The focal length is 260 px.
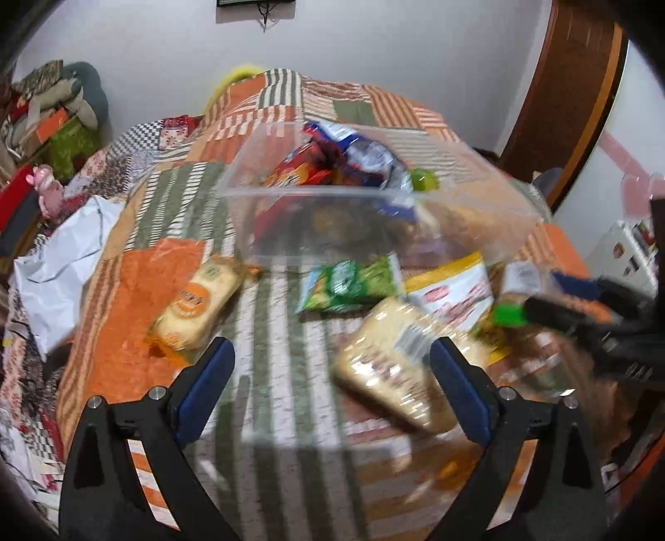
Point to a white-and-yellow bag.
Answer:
(453, 291)

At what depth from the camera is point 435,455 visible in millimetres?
110

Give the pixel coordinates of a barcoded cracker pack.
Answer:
(399,362)

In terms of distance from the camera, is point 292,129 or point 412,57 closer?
point 292,129

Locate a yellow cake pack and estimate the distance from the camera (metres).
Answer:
[195,308], 0.152 metres

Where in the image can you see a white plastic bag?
(58, 266)

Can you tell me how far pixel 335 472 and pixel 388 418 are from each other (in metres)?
0.045

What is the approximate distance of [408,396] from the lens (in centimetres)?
10.7

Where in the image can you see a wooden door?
(570, 95)

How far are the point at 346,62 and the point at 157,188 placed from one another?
55.98 inches

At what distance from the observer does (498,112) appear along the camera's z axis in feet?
4.970

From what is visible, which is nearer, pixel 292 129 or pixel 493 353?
pixel 493 353

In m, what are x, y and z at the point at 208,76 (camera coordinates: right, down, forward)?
(-0.685, -1.050, 0.976)

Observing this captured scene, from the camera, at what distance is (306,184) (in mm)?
181

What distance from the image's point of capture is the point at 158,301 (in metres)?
0.174

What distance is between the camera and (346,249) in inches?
7.49

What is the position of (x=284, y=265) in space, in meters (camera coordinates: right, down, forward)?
(-0.039, -0.003, 0.201)

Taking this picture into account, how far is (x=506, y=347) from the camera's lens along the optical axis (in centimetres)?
15.7

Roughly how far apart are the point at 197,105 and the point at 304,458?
1622 mm

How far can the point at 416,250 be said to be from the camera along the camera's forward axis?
0.640 feet

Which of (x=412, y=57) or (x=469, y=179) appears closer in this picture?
(x=469, y=179)

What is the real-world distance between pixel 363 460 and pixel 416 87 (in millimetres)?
1855

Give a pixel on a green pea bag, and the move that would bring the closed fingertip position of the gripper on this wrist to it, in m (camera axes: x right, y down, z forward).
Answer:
(349, 282), offset (0.011, -0.026, 0.037)
